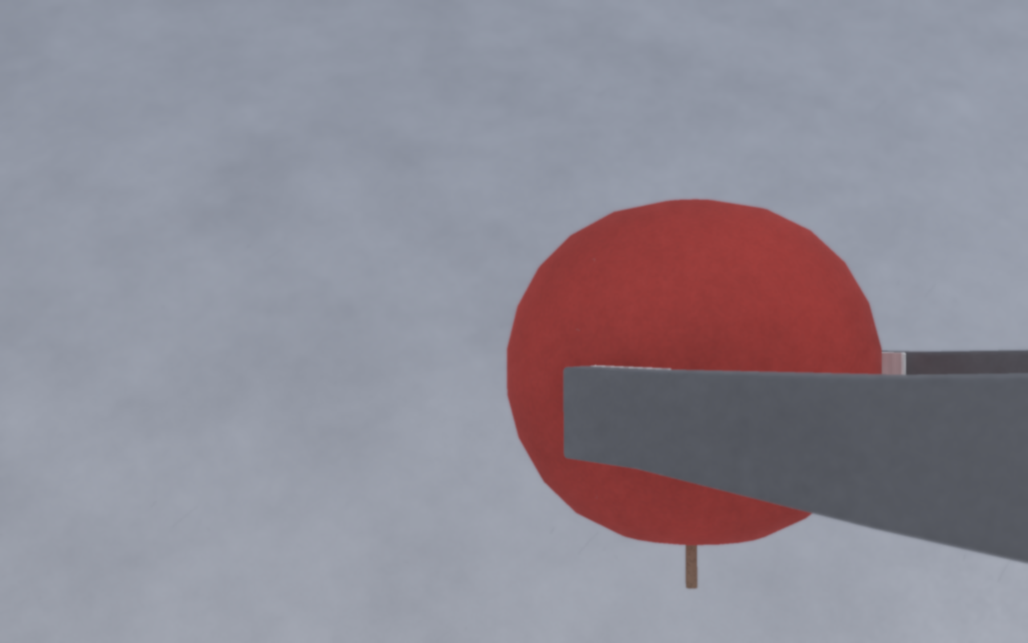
Estimate depth: the spot at pixel (674,351).
=> 21.5cm
Estimate depth: the spot at pixel (919,387).
=> 14.6cm
Estimate depth: the spot at pixel (923,337).
=> 61.9cm
Estimate depth: the spot at pixel (423,178).
=> 71.4cm
Estimate depth: the spot at pixel (783,319).
=> 21.7cm
